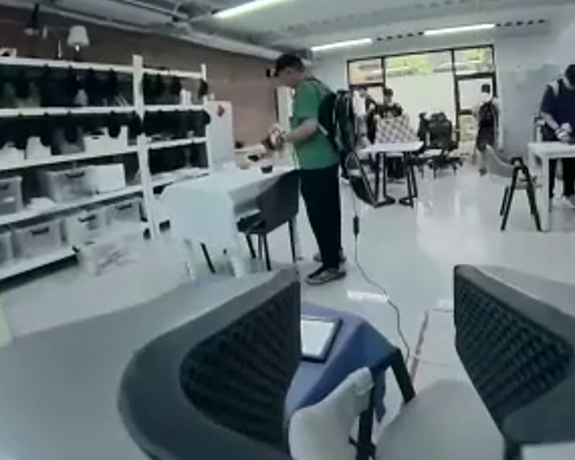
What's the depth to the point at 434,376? Around 1314 mm.
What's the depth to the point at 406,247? Around 2587 mm.
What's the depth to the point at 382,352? Around 815 mm.
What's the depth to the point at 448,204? Around 3336 mm.
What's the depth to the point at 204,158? Around 4098 mm.
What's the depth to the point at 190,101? Around 3720 mm.
